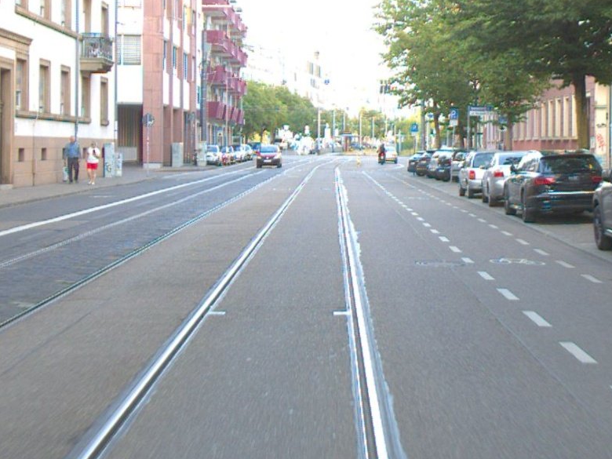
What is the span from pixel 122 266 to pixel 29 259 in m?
1.64

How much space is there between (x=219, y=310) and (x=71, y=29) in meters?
39.6

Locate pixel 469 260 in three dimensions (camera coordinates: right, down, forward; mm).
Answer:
(2287, 409, 17683)

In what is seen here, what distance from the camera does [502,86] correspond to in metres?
43.5

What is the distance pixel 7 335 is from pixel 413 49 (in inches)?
1779

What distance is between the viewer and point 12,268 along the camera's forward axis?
1594 cm

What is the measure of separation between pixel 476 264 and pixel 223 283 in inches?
166

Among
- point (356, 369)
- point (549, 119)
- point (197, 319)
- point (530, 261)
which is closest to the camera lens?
point (356, 369)

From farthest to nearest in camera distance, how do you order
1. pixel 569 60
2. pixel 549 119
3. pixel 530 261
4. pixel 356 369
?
pixel 549 119 > pixel 569 60 > pixel 530 261 > pixel 356 369

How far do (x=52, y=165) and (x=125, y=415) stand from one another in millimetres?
40531

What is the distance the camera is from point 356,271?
51.1 feet

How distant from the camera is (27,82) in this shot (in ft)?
141

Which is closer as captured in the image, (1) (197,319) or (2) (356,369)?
(2) (356,369)

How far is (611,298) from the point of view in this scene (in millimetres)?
13571

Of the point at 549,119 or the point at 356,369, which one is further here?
the point at 549,119

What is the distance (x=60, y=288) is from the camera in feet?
45.9

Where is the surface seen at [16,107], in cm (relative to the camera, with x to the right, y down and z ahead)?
(-939, -376, 4139)

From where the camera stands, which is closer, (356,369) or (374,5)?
(356,369)

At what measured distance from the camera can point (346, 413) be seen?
731cm

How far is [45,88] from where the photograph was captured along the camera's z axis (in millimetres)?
46266

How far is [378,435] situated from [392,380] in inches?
57.1

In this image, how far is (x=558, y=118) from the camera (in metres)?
61.0

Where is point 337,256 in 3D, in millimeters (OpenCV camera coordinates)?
(442, 349, 17611)
